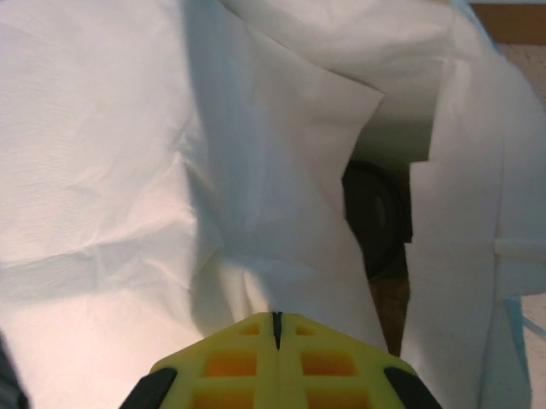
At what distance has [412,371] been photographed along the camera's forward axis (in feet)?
0.20

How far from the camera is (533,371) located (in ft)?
0.89

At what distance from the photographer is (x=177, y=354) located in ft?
0.23

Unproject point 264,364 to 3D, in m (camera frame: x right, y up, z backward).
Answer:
(-0.002, -0.031, -0.065)

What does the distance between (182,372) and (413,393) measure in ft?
0.13

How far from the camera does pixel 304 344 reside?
0.07 metres

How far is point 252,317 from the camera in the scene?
87 millimetres

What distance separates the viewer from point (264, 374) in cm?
6.1

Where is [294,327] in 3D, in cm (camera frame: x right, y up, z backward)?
(0.5, -2.9, -8.1)

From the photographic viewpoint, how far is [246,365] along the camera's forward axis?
72mm

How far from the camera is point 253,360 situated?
7.0cm

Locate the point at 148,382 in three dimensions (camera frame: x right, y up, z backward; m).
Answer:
(-0.023, -0.031, -0.060)

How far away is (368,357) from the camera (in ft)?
0.22

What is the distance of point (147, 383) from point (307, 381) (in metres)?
0.03

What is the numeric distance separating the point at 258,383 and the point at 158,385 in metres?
0.02
